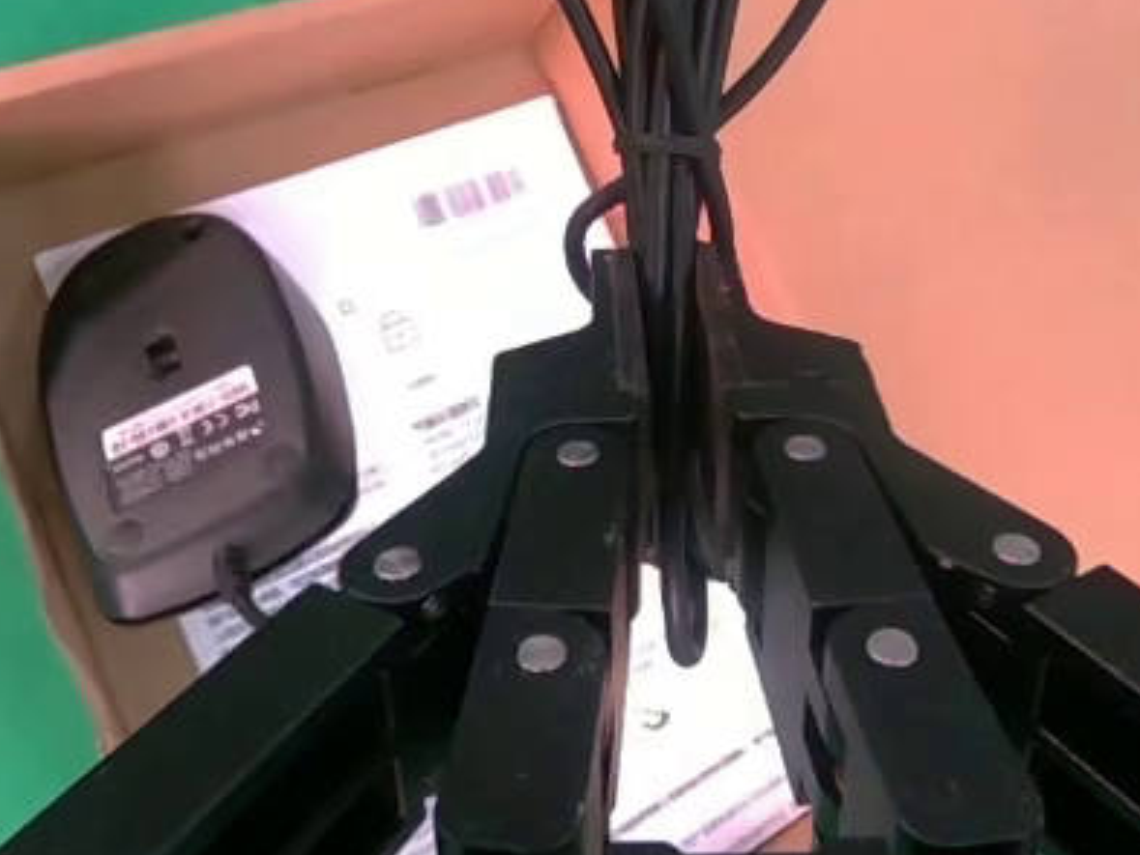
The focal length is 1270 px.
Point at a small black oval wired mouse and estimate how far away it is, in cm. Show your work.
Position in the image: (192, 363)
Edge pixels: (157, 222), (233, 585)
Apparent size = sqrt((233 - 157)^2 + (585 - 222)^2) = 371 px
Physical size ≈ 7.0 cm
Distance = focal length * physical size / apparent size = 1270 * 7.0 / 371 = 24.0 cm
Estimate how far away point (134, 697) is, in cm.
24.9
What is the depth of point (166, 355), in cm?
23.3
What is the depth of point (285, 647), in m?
0.093
